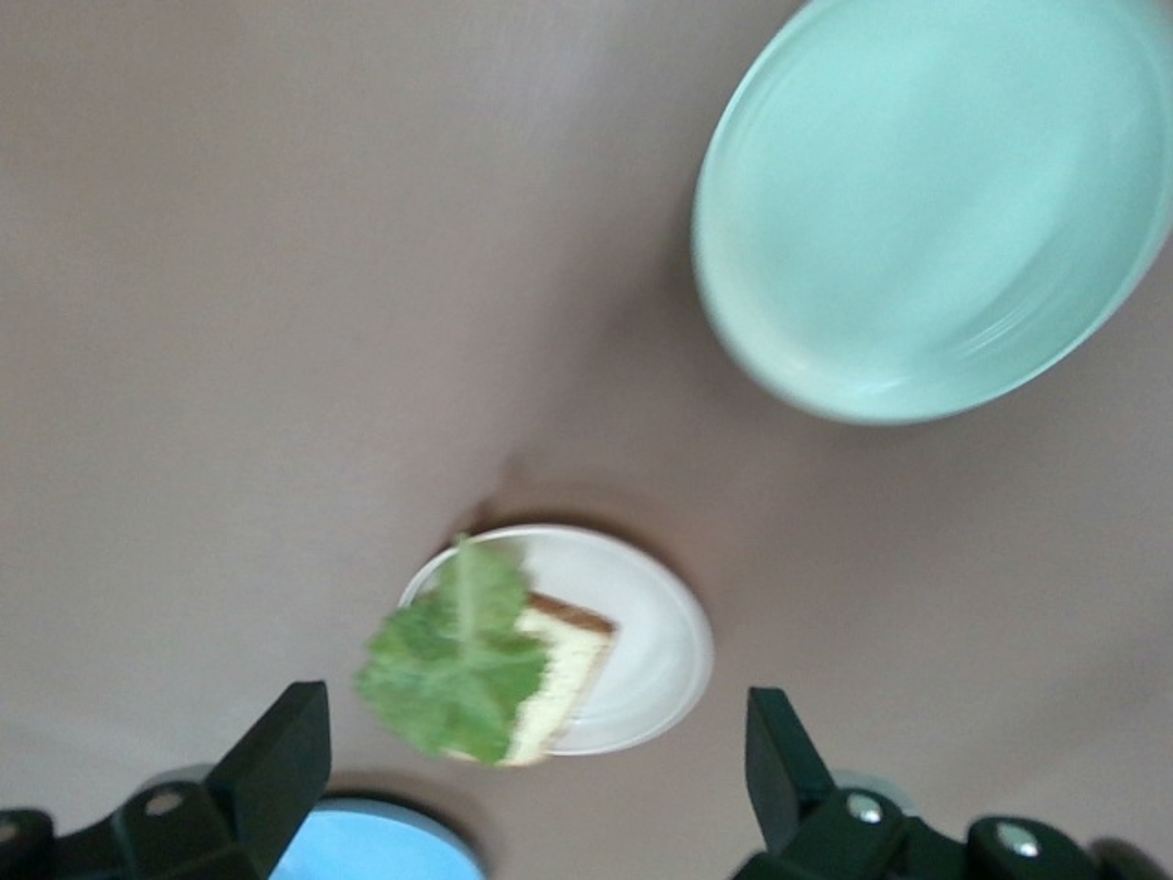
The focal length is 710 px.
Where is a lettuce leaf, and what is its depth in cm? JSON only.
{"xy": [453, 651], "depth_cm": 40.9}
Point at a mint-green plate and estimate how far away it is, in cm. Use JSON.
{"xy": [935, 191], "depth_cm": 31.7}
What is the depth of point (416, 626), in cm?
42.2
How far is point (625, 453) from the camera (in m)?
0.404
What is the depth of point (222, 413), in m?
0.412
